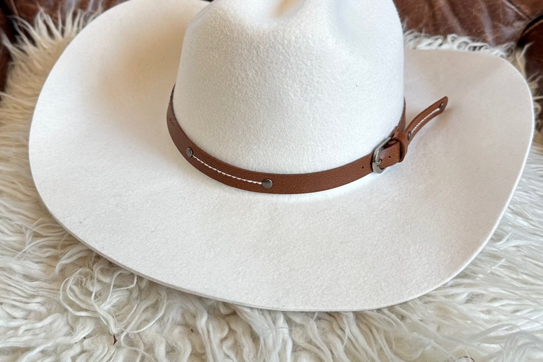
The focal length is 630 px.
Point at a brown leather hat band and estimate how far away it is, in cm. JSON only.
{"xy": [304, 179], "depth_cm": 42.8}
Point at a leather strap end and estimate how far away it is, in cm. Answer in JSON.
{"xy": [405, 137], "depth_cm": 44.7}
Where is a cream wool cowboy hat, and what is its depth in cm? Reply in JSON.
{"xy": [281, 139], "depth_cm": 41.8}
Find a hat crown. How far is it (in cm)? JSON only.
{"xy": [294, 62], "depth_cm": 39.8}
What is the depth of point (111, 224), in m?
0.43
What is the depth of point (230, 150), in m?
0.43
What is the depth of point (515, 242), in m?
0.42
